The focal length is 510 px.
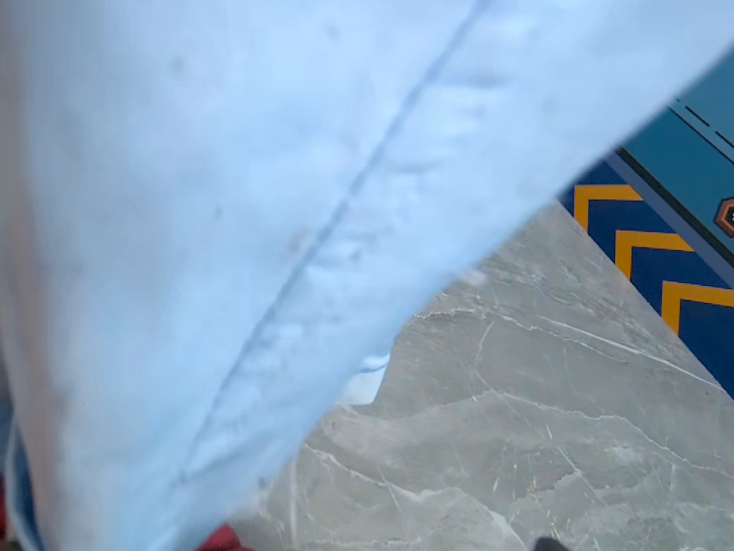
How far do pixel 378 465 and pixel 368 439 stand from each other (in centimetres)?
1.8

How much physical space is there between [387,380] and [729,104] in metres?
0.525

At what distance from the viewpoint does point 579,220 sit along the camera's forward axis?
80.4 centimetres

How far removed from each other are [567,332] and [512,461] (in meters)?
0.184

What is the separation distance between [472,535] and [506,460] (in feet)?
0.241

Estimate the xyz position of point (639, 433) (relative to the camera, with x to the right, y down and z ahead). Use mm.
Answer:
(246, 138, 522)

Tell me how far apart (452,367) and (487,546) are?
136 millimetres

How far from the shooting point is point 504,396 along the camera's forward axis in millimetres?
470

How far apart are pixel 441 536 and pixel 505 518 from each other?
60mm

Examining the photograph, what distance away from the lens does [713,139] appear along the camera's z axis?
673 mm

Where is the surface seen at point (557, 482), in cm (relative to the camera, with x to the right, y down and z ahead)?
(14.6, 15.5, 43.8)

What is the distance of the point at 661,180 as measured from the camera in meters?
0.718

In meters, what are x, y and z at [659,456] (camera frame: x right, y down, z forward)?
(0.258, 0.154, 0.514)

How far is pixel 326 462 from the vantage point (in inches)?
13.82

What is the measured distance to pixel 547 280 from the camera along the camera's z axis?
612mm

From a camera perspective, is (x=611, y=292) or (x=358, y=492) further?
(x=611, y=292)

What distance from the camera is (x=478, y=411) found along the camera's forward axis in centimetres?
44.5

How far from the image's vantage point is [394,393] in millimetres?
415

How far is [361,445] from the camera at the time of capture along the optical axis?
37.3cm
